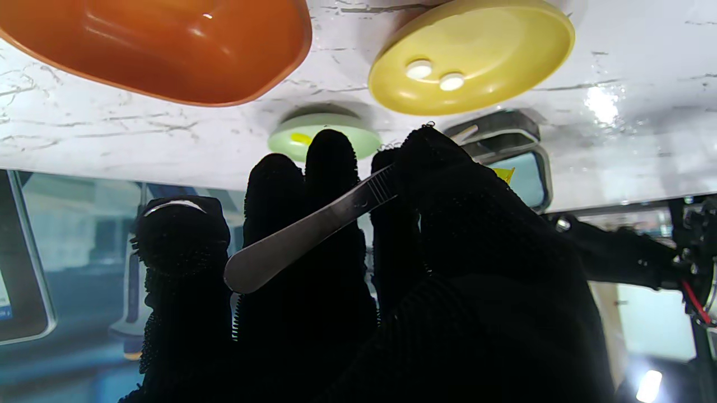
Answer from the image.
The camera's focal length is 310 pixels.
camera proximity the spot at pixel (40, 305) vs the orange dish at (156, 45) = orange dish at (156, 45)
